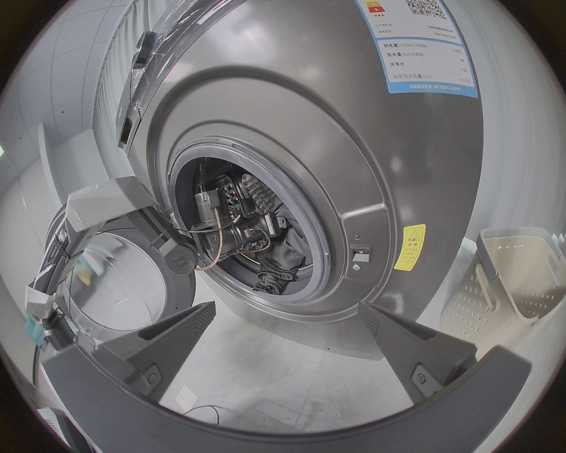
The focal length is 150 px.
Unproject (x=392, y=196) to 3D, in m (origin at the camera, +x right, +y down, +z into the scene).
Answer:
(0.084, -0.023, 0.101)

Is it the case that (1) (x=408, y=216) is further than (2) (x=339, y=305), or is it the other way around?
(2) (x=339, y=305)

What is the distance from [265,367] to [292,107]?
2.202ft

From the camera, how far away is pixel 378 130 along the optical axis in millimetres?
80

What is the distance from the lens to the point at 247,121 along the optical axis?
0.398ft

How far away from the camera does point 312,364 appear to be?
0.393m

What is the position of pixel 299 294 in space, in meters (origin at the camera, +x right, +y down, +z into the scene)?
(0.029, 0.121, 0.257)

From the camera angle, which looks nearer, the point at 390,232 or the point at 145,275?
the point at 390,232

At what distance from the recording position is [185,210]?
0.289m

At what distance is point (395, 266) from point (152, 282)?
475mm

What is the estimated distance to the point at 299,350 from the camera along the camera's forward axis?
445 millimetres

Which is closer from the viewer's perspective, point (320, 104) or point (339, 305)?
point (320, 104)

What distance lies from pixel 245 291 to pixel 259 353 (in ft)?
1.070

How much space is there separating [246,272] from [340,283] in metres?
0.260

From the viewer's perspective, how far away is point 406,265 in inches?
4.85

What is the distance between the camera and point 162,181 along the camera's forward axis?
0.254m

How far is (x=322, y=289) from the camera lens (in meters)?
0.207
